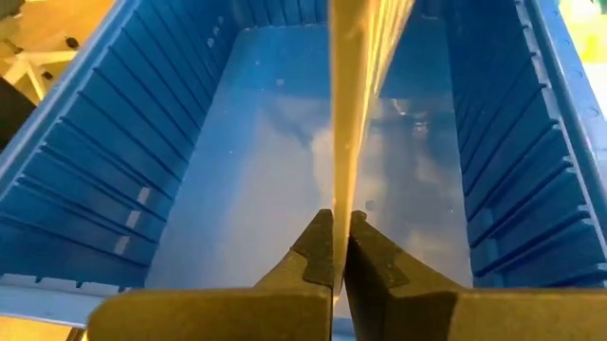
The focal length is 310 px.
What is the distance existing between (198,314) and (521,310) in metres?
0.037

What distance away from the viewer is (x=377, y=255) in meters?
0.071

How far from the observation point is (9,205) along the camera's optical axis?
0.191 m

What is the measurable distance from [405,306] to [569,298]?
0.022 metres

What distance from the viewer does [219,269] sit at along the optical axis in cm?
28.4

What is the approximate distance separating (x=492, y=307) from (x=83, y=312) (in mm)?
203

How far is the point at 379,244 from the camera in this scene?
0.254 feet

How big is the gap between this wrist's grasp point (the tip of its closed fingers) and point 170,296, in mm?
79

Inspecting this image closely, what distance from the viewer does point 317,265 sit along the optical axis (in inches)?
2.61

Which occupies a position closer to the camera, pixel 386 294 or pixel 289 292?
pixel 289 292

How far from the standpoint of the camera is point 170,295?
1.35 inches

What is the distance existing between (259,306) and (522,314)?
30mm

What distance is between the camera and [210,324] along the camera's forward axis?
35 millimetres

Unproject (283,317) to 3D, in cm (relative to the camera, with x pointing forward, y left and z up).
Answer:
(3.5, 0.3, -1.7)

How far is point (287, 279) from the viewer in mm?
61

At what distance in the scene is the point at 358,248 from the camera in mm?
77

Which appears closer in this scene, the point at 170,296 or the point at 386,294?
the point at 170,296

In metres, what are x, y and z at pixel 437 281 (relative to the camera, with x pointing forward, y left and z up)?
(0.059, -0.025, -0.022)

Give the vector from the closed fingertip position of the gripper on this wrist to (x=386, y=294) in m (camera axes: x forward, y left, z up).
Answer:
(-0.052, -0.004, -0.005)

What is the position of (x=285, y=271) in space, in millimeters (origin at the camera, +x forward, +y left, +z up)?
(64, 5, -21)
